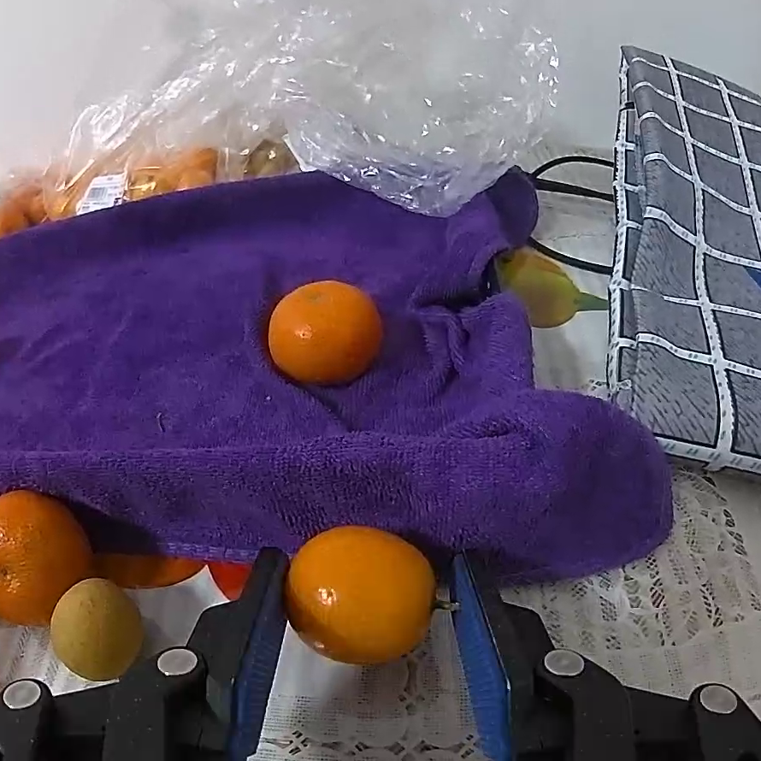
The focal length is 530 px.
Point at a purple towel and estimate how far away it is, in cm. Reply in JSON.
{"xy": [129, 392], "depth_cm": 20.0}
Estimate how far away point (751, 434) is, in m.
0.13
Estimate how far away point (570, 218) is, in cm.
27.5
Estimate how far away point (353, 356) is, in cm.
17.7
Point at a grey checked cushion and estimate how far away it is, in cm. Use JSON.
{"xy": [709, 366], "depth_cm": 15.3}
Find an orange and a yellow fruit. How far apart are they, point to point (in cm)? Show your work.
Orange: at (357, 589), depth ≈ 10.2 cm
Yellow fruit: at (96, 624), depth ≈ 11.4 cm
Offset in the image plane ≈ 6.9 cm
Depth offset = 11.4 − 10.2 = 1.2 cm
Straight-line distance = √(offset in the image plane² + depth offset²) = √(6.9² + 1.2²) = 7.0 cm
